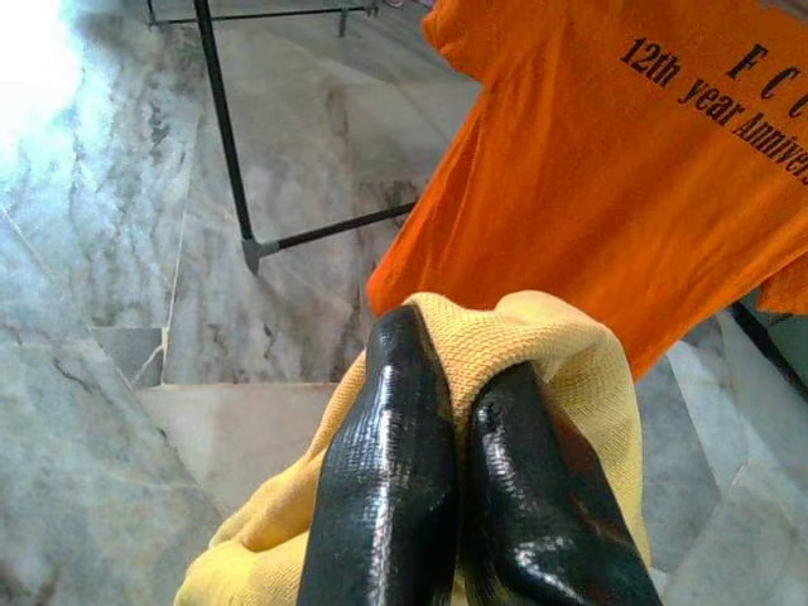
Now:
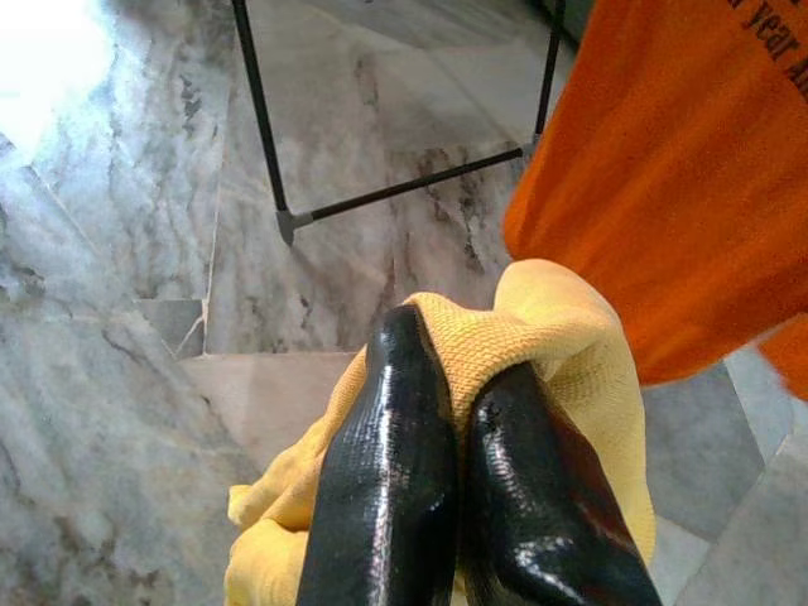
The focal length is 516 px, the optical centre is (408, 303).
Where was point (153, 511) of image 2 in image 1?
[99, 552]
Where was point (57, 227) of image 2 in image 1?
[11, 251]
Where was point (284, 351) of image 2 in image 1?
[246, 382]
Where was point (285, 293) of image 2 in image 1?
[249, 322]
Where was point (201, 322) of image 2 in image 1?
[160, 351]
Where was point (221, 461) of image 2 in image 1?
[175, 496]
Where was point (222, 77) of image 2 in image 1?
[192, 105]
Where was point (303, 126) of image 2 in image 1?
[272, 156]
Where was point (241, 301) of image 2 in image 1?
[203, 329]
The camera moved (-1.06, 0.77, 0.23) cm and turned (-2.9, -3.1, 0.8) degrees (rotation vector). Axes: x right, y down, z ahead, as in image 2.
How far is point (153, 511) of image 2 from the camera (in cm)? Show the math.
In image 1: (99, 552)
Lens distortion: small
Corrected for the turn = (99, 552) rotated by (2.9, 3.1, -0.8) degrees = (145, 518)
Disparity in x = 145 - 153 = -8 px, too small to triangulate
Estimated depth ≈ 65.8 cm
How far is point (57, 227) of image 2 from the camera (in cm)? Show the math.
In image 1: (11, 251)
Lens distortion: small
Corrected for the turn = (11, 251) rotated by (2.9, 3.1, -0.8) degrees = (51, 232)
Disparity in x = 51 - 57 = -6 px, too small to triangulate
Estimated depth ≈ 81.6 cm
